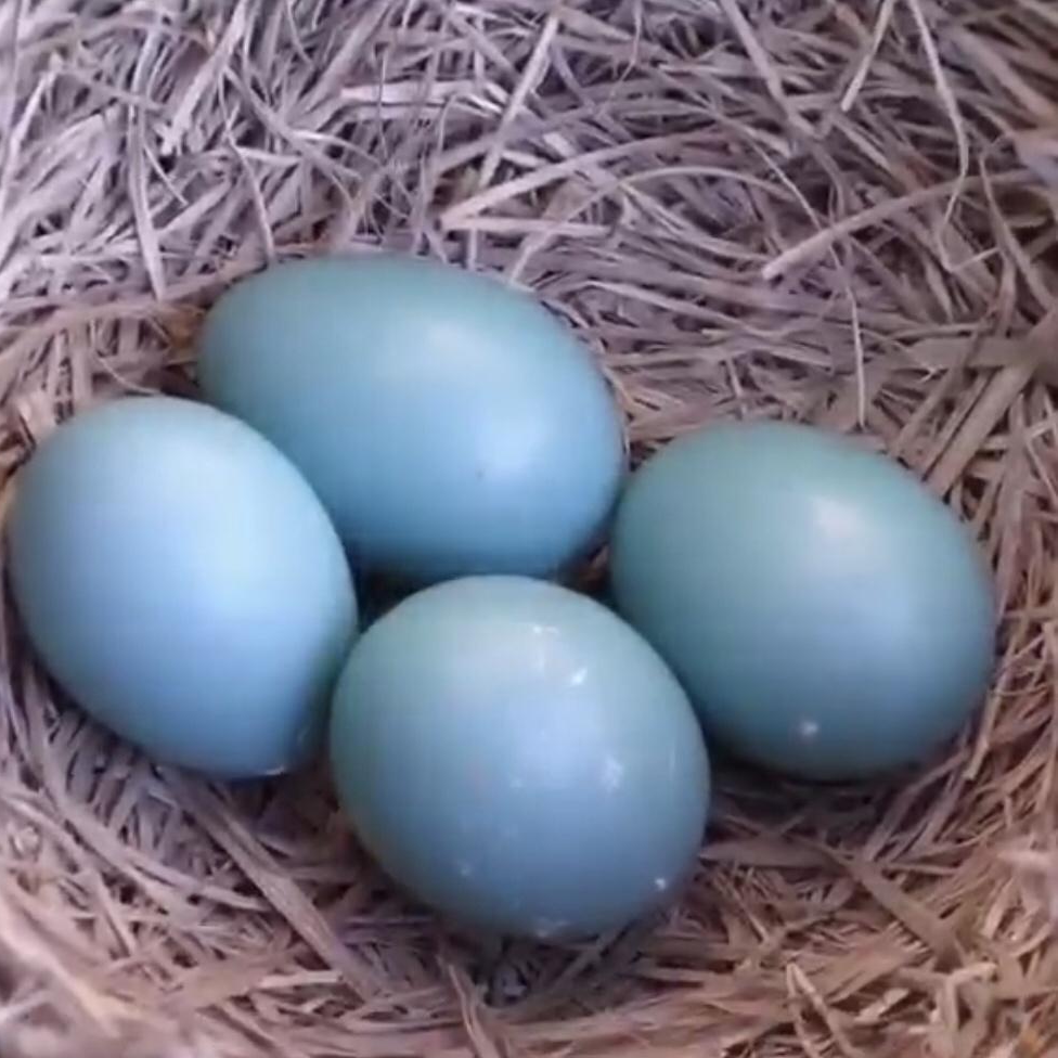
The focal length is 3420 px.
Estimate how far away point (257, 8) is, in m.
0.172
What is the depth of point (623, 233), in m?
0.178
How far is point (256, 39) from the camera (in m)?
0.173
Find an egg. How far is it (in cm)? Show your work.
Location: (424, 412)
Endpoints: (218, 304), (610, 510)
Size in the image = sqrt((610 - 218)^2 + (510 - 304)^2) = 443 px
Real size: about 2.1 cm
Depth = focal length * real size / size in the image = 3420 * 2.1 / 443 = 16.2 cm
